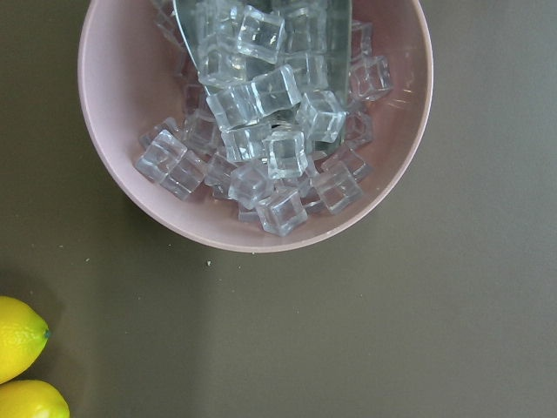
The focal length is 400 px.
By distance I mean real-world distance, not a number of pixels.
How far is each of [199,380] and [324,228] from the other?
0.191 m

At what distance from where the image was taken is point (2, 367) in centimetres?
28.9

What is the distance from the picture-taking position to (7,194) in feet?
1.069

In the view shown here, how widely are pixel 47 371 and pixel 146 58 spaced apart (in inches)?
10.57

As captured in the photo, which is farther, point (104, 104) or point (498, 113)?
point (498, 113)

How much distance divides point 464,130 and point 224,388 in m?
0.294

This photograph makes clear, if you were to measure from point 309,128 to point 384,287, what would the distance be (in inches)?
6.56

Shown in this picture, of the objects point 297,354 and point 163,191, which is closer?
point 163,191

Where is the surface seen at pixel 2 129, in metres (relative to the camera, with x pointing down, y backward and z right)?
(-0.063, -0.322, -0.223)

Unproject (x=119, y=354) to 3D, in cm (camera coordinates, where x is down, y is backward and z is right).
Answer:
(12.4, -33.8, -13.4)

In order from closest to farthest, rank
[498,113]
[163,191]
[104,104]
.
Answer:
[104,104] < [163,191] < [498,113]

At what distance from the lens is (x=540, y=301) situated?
34.2cm

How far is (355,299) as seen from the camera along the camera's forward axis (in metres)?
0.338

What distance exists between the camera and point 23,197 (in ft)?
1.071

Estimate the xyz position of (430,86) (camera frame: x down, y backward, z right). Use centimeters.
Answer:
(-7.0, -23.2, 8.7)

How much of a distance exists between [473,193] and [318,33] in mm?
192

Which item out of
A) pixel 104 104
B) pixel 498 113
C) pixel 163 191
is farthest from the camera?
pixel 498 113

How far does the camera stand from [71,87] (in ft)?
1.052

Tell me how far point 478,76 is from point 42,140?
0.356 meters

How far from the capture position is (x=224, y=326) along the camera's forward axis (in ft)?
1.108

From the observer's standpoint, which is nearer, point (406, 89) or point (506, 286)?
point (406, 89)

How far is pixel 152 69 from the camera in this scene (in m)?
0.283

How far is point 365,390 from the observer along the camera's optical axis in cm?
34.4
